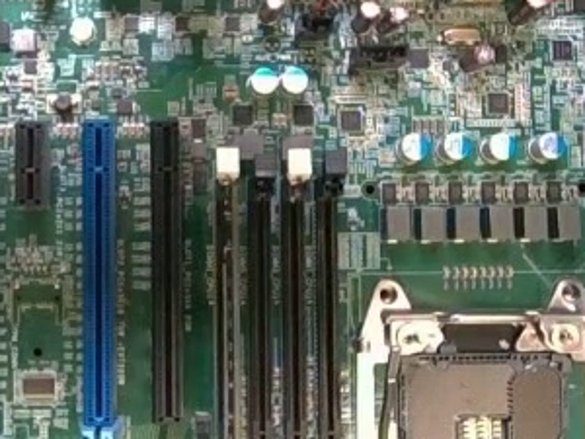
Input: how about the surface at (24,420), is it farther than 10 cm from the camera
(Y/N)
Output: Y.
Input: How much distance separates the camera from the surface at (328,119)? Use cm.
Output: 24.4
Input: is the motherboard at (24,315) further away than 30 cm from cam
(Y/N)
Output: N.
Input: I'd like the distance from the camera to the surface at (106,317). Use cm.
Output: 22.3
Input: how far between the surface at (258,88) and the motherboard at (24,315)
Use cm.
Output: 9.9
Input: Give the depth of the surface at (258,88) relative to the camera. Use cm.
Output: 23.2
